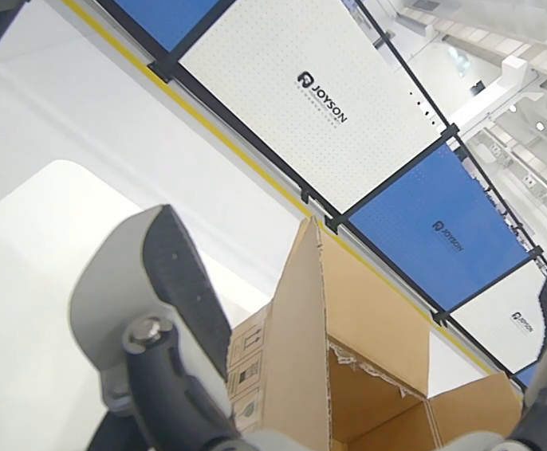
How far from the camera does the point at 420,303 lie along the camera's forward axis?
3.209 meters

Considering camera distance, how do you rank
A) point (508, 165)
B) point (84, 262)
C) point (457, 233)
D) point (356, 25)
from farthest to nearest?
point (508, 165) > point (457, 233) > point (356, 25) > point (84, 262)

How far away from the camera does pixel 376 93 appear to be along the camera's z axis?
7.511ft

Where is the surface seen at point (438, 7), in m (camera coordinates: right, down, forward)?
(3.157, -4.365, 6.896)

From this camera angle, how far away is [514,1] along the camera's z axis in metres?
6.147

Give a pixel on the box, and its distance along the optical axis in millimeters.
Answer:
[371, 323], 500 millimeters

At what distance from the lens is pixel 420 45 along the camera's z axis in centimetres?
636.0

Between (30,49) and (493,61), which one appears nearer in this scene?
(30,49)

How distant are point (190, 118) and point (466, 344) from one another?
10.380ft

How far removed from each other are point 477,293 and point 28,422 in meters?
3.431

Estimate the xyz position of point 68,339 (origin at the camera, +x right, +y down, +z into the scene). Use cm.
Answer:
(-20.1, 11.3, 43.1)

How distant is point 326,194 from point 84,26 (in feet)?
5.388

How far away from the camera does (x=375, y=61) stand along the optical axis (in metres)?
2.186

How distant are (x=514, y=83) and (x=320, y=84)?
19.068 feet

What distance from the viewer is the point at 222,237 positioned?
1.913 metres

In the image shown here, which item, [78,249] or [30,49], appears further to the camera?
[30,49]

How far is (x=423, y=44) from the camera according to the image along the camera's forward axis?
633.9 centimetres

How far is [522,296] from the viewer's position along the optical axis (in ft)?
10.183
